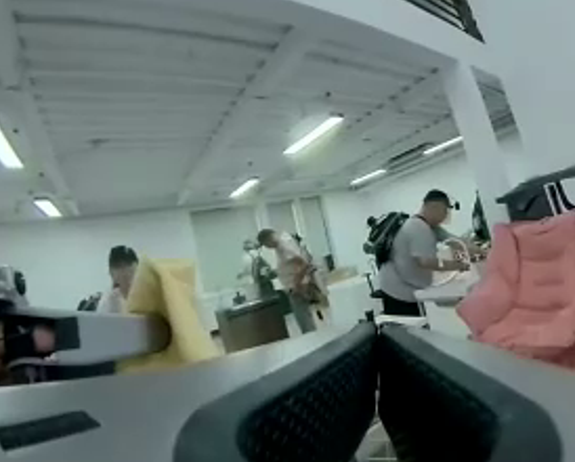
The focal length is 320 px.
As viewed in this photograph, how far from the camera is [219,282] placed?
245.26 inches

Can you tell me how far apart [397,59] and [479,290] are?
2371mm

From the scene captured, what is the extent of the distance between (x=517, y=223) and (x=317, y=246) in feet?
14.618

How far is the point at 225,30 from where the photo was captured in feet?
6.578

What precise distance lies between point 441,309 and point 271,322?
2576 mm

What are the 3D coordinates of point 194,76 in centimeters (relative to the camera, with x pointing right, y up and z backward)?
(-84.6, 125.3, -253.1)

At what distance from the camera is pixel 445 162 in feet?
18.940

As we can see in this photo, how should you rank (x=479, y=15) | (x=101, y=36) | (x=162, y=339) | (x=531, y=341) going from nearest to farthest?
(x=162, y=339), (x=531, y=341), (x=101, y=36), (x=479, y=15)

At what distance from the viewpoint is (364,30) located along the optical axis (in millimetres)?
1815

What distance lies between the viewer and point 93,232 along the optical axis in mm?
5610

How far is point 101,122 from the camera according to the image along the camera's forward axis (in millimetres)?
3019

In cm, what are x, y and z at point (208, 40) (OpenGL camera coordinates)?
(-64.3, 133.4, -209.8)

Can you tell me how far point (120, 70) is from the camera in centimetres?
226.9

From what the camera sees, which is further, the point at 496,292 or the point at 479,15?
the point at 479,15

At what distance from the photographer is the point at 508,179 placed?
222.8 cm

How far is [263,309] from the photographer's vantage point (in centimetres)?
429.3

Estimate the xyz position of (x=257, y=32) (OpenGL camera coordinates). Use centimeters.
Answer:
(-29.2, 140.8, -206.2)

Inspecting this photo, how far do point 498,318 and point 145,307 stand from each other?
1.481 meters

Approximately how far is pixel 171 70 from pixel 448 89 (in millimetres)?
2462

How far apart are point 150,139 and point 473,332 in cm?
370.3

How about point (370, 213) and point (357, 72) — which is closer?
point (357, 72)

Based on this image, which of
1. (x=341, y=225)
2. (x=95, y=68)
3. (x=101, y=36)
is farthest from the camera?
(x=341, y=225)

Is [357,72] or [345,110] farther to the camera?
[345,110]
